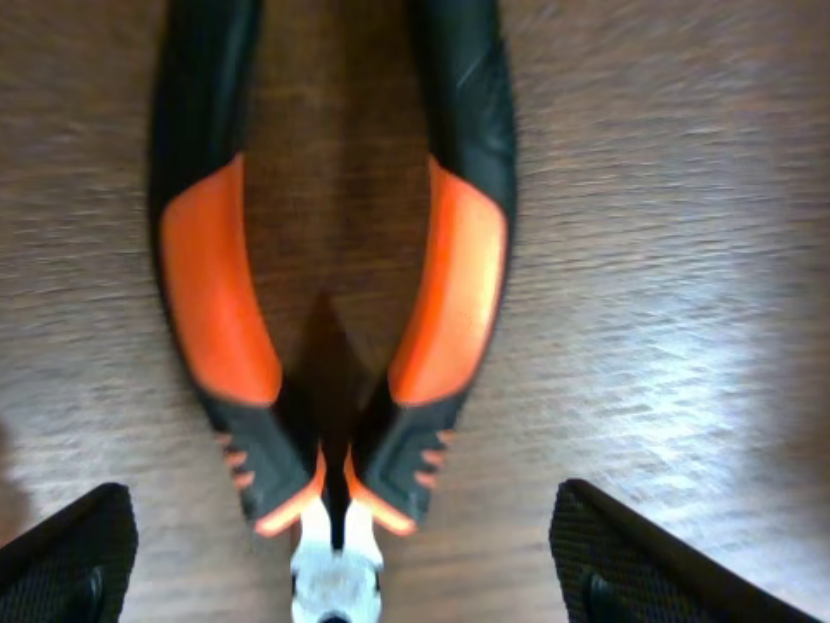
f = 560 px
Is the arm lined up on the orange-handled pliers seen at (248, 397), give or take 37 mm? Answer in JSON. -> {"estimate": true}
